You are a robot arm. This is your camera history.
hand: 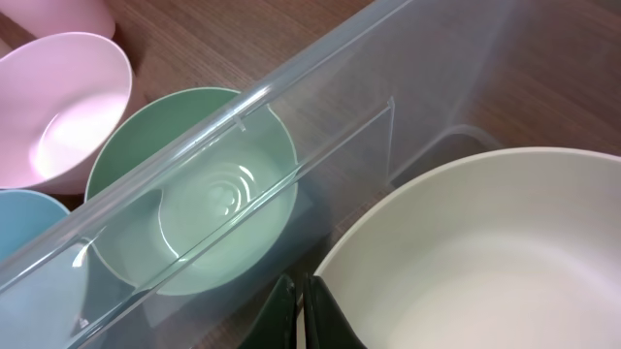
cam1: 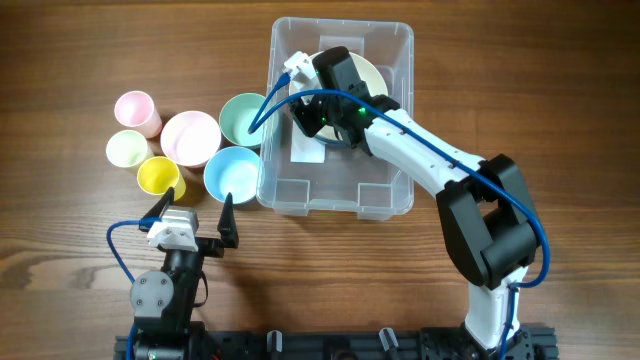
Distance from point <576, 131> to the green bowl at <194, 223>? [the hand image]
0.267 meters
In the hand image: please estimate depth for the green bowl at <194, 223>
0.209 meters
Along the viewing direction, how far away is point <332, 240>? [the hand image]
0.196 meters
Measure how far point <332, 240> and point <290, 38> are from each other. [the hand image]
0.176 meters
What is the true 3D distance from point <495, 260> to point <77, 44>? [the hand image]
0.292 meters
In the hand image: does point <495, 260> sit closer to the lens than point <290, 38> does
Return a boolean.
true
